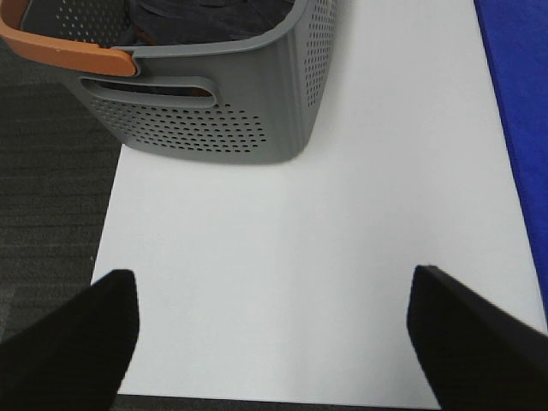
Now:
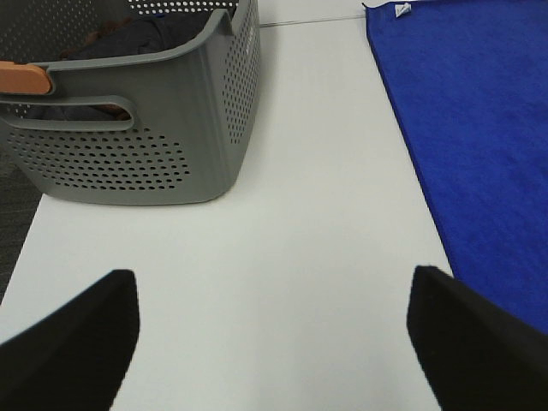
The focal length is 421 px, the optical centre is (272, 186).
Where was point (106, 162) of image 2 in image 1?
[186, 128]
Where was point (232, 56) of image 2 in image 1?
[316, 15]
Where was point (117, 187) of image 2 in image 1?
[195, 148]
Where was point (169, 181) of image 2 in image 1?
[245, 146]
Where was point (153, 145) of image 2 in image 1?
[233, 118]
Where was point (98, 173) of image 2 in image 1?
[177, 136]
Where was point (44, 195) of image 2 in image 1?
[124, 146]
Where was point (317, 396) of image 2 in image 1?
[383, 366]
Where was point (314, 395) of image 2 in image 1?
[381, 365]
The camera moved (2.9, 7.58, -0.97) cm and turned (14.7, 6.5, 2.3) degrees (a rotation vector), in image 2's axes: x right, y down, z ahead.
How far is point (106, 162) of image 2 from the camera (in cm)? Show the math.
In image 1: (186, 128)
Lens distortion: small
Corrected for the turn = (186, 128) rotated by (-14.7, -6.5, -2.3) degrees = (135, 241)
Parallax in y = 241 − 162 = 79 px
Pixels from centre = 241 − 186 = 55 px
Depth = (focal length × move down − pixels from centre × move ahead) ÷ parallax = (421 × 7.58 − 55 × (-0.97)) ÷ 79 = (3191.18 − (-53.35)) ÷ 79 = 3244.53 ÷ 79 = 41.1 cm
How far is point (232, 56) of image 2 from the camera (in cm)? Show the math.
In image 1: (316, 15)
Lens distortion: small
Corrected for the turn = (316, 15) rotated by (-14.7, -6.5, -2.3) degrees = (262, 131)
Parallax in y = 131 − 56 = 75 px
Pixels from centre = 131 − 186 = -55 px
Depth = (focal length × move down − pixels from centre × move ahead) ÷ parallax = (421 × 7.58 − (-55) × (-0.97)) ÷ 75 = (3191.18 − 53.35) ÷ 75 = 3137.83 ÷ 75 = 41.8 cm
